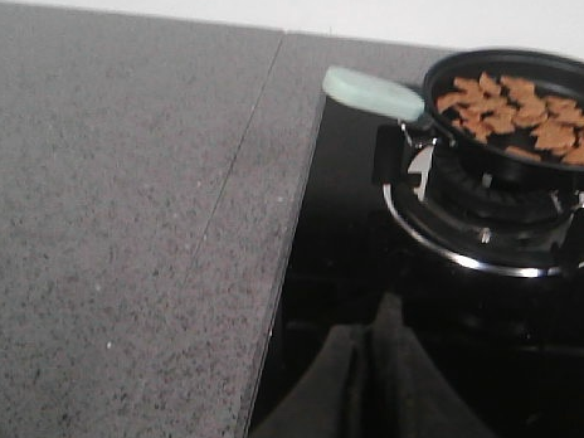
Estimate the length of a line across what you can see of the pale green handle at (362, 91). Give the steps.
Real size ≈ 6.5 cm
Opposite edges: (322, 80), (424, 109)
Size in pixels = √((424 − 322)² + (109 − 80)²) = 106 px
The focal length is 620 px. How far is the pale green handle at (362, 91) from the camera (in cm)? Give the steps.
Depth = focal length × real size / size in pixels = 620 × 6.5 / 106 = 38.0 cm
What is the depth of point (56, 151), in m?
0.481
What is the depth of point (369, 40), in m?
0.683
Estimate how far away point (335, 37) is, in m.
0.681
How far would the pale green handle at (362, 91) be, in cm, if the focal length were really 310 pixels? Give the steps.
Depth = focal length × real size / size in pixels = 310 × 6.5 / 106 = 19.0 cm
